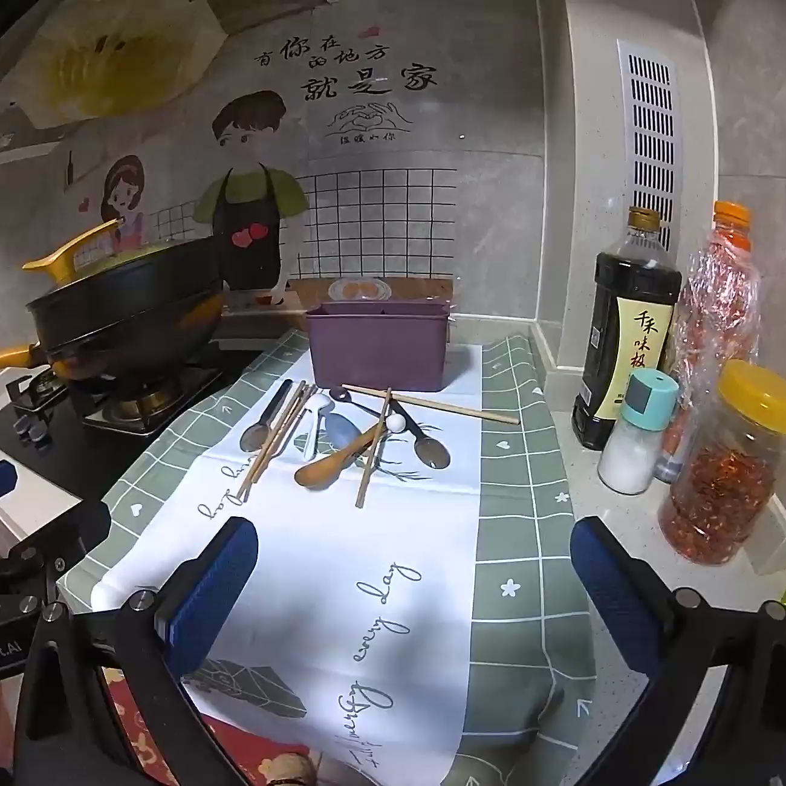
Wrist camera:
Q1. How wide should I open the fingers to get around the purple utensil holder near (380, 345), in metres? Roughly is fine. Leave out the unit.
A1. 0.18

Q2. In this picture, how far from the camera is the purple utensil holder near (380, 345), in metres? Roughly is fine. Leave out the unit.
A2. 0.47

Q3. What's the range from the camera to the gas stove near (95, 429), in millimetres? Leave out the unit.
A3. 406

